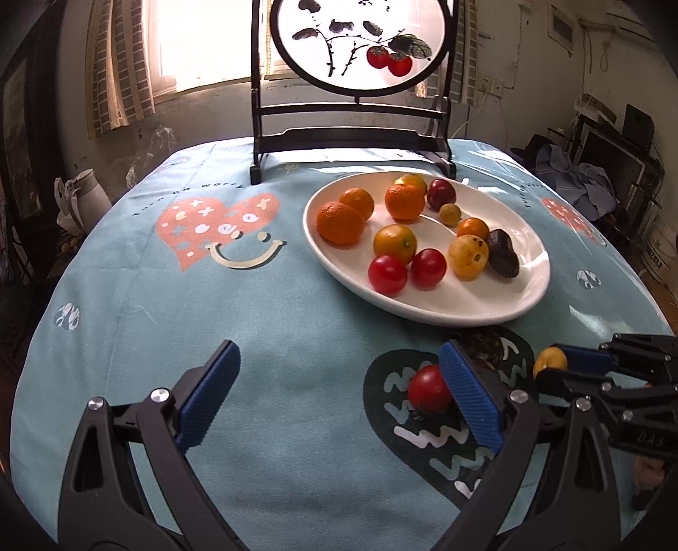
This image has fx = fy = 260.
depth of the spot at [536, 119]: 94.3 cm
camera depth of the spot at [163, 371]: 14.4 cm
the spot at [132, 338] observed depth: 15.5 cm
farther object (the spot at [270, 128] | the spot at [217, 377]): the spot at [270, 128]
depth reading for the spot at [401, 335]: 18.2 cm
